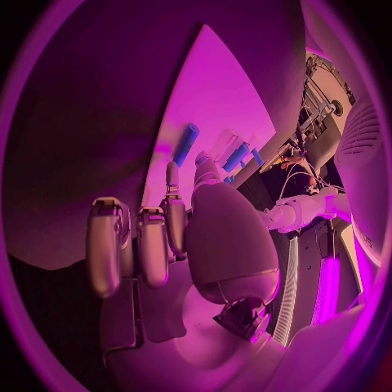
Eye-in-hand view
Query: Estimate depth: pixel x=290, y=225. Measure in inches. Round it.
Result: 12in, roughly.
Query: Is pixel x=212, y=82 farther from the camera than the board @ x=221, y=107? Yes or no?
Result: No.
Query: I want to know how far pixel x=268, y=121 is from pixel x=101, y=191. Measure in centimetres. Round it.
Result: 36cm or so.
